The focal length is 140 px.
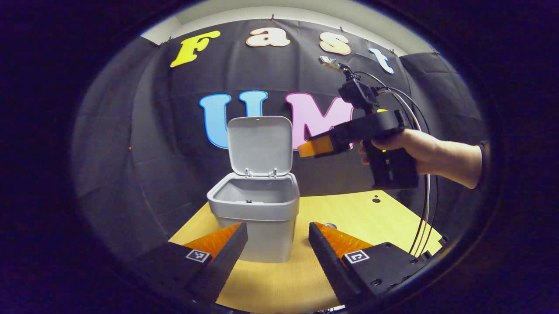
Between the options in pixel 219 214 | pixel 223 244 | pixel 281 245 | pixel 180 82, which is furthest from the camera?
pixel 180 82

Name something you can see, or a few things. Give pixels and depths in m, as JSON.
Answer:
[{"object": "light wooden table", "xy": [362, 218], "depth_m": 0.544}, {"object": "grey desktop bin", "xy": [253, 213], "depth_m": 0.260}]

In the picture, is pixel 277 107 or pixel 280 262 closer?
pixel 280 262

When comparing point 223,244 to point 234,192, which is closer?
point 223,244

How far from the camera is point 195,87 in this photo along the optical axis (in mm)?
524

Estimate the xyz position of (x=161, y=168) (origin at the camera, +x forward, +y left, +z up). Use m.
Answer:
(0.615, 0.710, -0.047)

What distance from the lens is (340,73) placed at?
527 millimetres

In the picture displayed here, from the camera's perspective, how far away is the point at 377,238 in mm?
386

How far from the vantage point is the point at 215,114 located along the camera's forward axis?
1.923 feet

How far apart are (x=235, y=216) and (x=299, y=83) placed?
0.650 meters

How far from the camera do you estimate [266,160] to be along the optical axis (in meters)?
0.434

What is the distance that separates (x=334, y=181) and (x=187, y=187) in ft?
3.024

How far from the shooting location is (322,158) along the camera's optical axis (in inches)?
27.74

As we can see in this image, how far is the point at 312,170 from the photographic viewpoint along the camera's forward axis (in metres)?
0.732

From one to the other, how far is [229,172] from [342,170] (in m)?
0.629

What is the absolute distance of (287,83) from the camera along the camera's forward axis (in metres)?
0.557

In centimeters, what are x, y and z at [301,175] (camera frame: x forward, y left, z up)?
(74.7, -11.8, -9.1)

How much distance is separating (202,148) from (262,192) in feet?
1.443
